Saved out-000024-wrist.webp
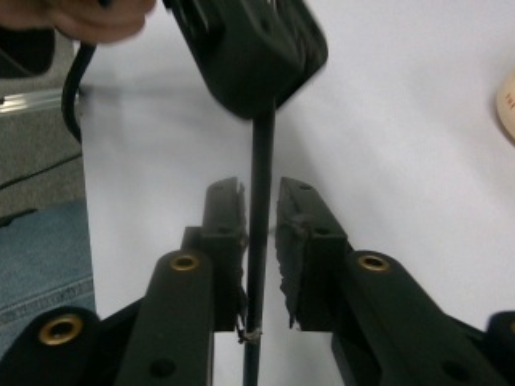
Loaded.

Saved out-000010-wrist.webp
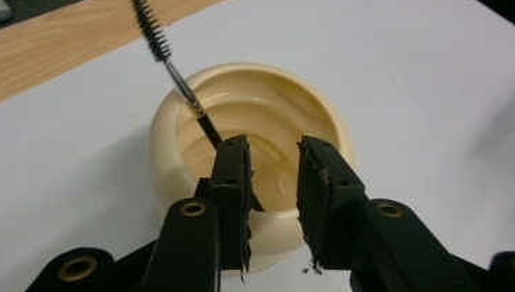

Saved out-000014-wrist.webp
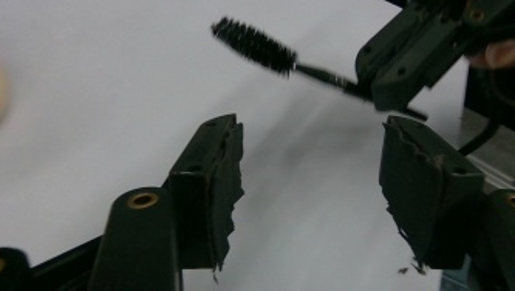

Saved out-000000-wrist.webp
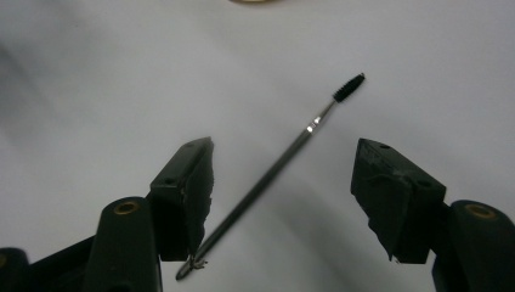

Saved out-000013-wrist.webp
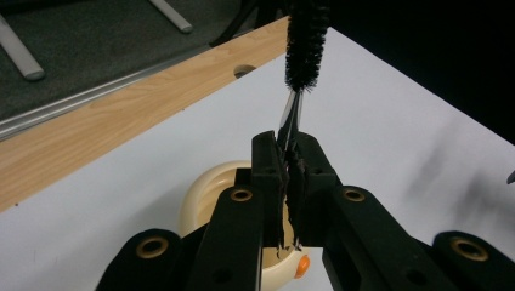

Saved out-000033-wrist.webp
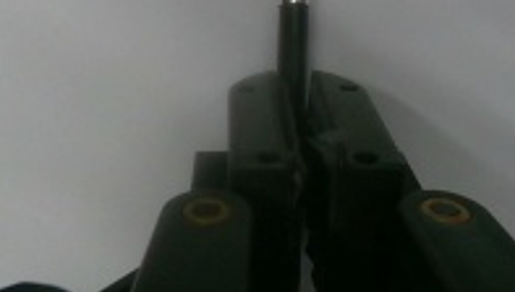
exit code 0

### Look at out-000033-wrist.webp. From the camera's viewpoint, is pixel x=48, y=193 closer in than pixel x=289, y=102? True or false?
False.

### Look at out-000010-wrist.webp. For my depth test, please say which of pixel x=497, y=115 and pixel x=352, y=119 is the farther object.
pixel x=497, y=115

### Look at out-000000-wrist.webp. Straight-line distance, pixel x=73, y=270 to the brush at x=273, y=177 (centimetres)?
11.5

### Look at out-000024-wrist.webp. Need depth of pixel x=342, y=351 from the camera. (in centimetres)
7.5

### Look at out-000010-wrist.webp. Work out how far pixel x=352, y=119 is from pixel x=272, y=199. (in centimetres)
12.3

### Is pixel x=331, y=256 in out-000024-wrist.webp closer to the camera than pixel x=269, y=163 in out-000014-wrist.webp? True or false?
True.

